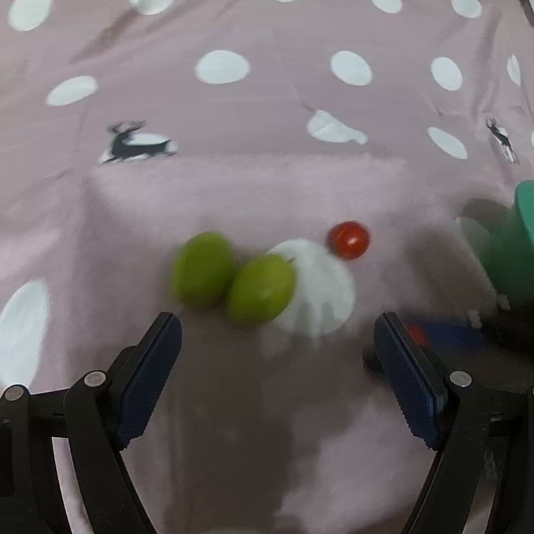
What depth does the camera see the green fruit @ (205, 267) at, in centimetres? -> 16.5 centimetres
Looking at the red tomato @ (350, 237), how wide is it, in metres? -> 0.030 metres
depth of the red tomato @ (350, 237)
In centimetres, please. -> 21.3 centimetres
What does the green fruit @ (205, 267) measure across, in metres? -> 0.033 metres
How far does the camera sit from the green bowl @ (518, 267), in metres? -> 0.178 metres
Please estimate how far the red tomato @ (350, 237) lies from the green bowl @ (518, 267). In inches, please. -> 5.2 inches
